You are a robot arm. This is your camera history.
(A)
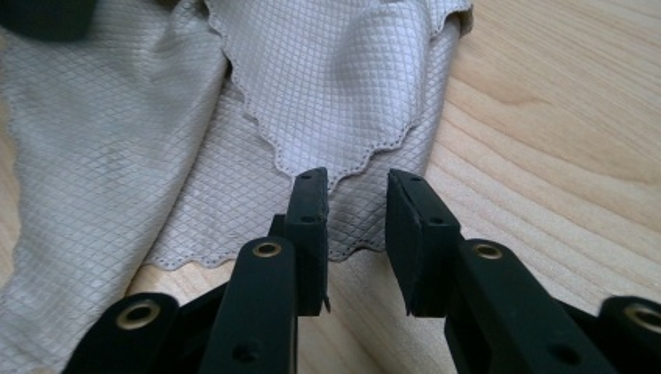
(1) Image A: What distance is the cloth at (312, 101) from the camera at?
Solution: roughly 0.135 m
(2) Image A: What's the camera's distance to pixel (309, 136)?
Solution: roughly 0.127 m
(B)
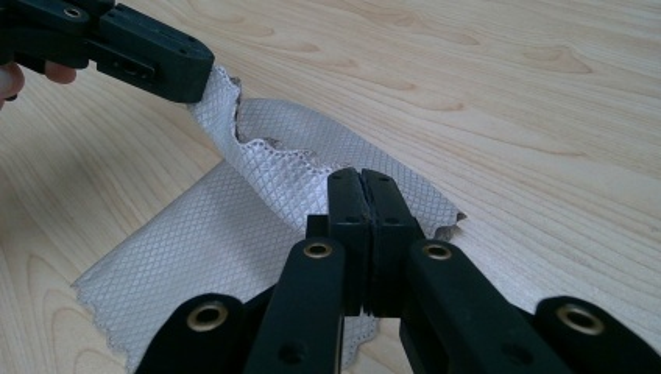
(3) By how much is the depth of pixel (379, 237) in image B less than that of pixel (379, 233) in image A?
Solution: 0.033 m
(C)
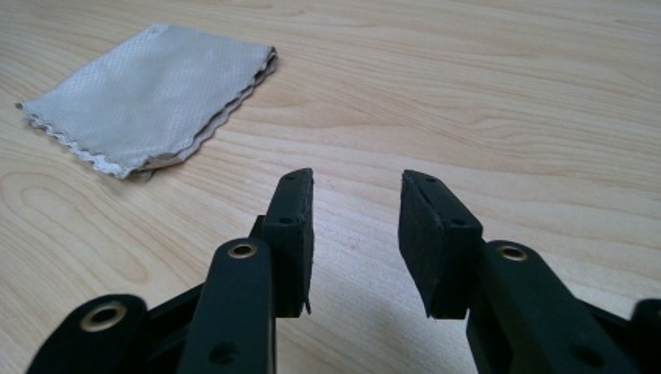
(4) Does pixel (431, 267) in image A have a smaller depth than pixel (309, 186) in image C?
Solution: yes
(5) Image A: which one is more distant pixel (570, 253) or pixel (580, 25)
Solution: pixel (580, 25)
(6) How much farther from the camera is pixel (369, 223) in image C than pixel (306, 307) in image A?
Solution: 0.079 m
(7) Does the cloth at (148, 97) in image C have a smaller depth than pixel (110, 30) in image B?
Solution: no
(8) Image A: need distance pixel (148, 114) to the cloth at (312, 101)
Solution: roughly 0.066 m
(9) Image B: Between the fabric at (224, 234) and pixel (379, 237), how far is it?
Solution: roughly 0.113 m
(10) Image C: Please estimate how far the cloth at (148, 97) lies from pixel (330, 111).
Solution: roughly 0.122 m
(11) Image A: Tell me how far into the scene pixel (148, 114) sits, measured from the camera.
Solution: roughly 0.136 m
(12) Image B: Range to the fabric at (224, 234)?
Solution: roughly 0.170 m
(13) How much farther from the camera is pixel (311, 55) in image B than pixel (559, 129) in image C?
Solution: 0.076 m
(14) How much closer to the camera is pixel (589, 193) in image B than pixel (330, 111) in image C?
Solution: 0.046 m
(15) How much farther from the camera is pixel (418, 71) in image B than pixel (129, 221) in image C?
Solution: 0.056 m
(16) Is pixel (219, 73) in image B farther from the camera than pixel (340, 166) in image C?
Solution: no
